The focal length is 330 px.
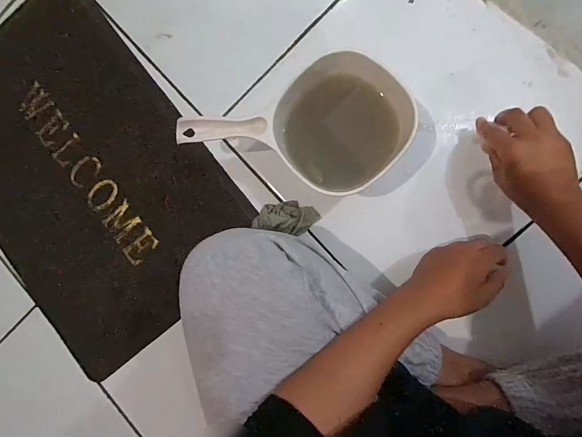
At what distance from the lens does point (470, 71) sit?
0.454 metres

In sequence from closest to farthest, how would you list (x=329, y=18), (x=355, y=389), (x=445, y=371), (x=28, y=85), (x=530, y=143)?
(x=355, y=389), (x=530, y=143), (x=445, y=371), (x=329, y=18), (x=28, y=85)

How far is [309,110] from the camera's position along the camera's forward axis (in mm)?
383

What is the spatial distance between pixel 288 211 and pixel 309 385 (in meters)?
0.221

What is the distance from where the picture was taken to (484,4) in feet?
1.474

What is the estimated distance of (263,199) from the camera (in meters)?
0.489

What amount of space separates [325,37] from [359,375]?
0.434 metres

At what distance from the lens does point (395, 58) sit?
46.5 cm

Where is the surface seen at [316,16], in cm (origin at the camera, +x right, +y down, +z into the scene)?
(3.6, -29.2, 48.2)

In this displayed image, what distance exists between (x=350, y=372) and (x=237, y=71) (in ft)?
1.448

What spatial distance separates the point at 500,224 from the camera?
44.5cm

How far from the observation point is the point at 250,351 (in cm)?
32.5

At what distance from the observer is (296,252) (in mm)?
358

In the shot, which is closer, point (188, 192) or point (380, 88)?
point (380, 88)

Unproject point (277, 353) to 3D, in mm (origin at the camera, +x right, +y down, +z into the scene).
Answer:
(-14, 133, 328)

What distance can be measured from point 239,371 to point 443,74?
453mm

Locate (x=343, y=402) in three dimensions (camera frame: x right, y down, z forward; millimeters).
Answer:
(46, 163, 296)

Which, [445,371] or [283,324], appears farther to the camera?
[445,371]

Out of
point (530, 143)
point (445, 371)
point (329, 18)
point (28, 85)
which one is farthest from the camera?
point (28, 85)

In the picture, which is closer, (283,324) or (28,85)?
(283,324)

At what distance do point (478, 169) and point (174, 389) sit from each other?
22.36 inches

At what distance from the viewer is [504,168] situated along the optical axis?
14.84 inches

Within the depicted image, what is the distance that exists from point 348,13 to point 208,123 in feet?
0.863
